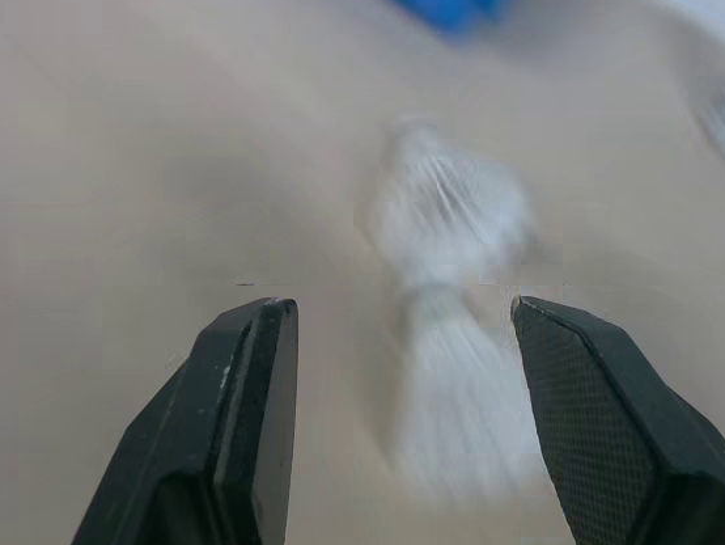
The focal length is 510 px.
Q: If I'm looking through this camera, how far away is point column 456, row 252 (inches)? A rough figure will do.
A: 9 inches
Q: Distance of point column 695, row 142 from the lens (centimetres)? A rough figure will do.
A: 37 centimetres
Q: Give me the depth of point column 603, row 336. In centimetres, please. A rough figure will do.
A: 8 centimetres
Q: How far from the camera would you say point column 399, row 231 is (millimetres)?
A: 231 millimetres
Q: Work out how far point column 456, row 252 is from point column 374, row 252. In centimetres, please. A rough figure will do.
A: 4 centimetres
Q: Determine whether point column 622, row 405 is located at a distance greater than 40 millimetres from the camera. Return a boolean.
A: True
